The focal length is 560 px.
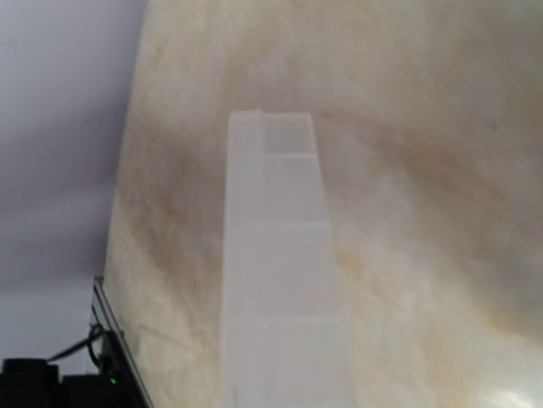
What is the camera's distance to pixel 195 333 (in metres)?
0.407

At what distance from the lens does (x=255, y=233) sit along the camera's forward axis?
116mm

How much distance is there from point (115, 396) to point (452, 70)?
469mm

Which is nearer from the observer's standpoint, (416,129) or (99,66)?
(416,129)

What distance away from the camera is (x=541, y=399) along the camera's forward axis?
15.6 cm

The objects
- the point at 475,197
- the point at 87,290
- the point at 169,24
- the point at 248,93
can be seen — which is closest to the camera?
the point at 475,197

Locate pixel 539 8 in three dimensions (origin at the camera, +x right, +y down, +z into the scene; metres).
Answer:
(0.089, -0.065, 0.168)

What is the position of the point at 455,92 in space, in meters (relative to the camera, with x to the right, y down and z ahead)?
(0.069, -0.042, 0.201)

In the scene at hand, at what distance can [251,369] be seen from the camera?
0.091m

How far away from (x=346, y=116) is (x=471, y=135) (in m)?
0.079

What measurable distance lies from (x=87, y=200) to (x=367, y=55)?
0.539 m

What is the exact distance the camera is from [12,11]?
1.935 ft

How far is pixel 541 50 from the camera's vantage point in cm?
16.7

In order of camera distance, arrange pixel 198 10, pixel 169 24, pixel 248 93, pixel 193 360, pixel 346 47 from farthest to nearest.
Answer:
pixel 169 24
pixel 198 10
pixel 193 360
pixel 248 93
pixel 346 47

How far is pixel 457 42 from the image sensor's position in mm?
201

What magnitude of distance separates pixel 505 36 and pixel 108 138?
58.3 cm

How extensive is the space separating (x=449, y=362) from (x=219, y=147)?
24.5 centimetres

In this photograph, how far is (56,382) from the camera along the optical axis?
512 millimetres

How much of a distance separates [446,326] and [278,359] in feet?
0.399

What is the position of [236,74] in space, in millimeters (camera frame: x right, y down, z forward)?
(-24, -88, 377)

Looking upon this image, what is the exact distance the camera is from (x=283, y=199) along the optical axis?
0.123 meters

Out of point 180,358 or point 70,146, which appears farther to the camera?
point 70,146

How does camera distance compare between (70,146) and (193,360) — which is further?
(70,146)
